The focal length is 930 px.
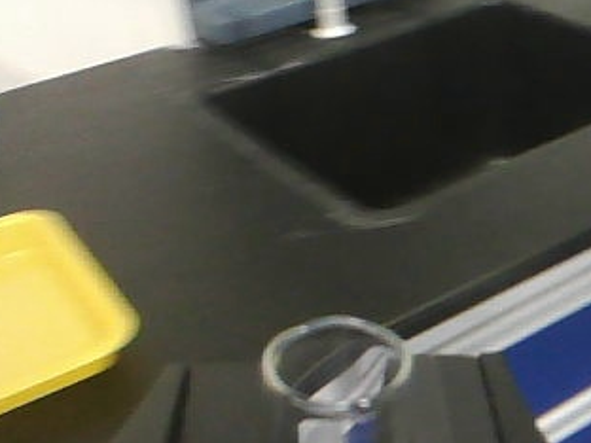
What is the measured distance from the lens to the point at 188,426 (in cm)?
10.4

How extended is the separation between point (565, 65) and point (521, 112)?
4.95 inches

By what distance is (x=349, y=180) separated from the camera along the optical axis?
133.5 centimetres

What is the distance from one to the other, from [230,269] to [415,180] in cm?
64.7

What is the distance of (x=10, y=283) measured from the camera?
83.6cm

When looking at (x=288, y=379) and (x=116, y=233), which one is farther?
(x=116, y=233)

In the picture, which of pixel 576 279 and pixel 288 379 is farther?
pixel 576 279

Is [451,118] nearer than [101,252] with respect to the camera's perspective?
No

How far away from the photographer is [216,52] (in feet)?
4.251

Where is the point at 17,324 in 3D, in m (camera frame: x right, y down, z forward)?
(-0.227, 0.085, 0.778)

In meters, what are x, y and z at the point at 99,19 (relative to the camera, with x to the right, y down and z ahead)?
(-0.270, -0.278, 1.294)

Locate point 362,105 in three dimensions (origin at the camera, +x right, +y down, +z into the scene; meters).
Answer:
(0.094, -0.163, 1.302)

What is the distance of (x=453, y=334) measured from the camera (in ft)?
2.568

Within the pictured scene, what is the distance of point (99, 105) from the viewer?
117.9cm

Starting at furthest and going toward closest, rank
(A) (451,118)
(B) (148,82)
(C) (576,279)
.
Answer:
1. (A) (451,118)
2. (B) (148,82)
3. (C) (576,279)

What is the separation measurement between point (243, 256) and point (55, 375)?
0.216 meters

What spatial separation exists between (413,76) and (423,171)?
0.505 ft

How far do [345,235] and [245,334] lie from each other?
15.5 cm

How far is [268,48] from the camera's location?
4.210ft

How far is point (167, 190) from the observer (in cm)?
95.8

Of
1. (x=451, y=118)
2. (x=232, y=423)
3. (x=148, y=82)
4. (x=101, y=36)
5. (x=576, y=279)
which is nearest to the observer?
(x=232, y=423)

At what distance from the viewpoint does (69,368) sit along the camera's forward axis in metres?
0.673

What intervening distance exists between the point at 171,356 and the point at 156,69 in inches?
25.00
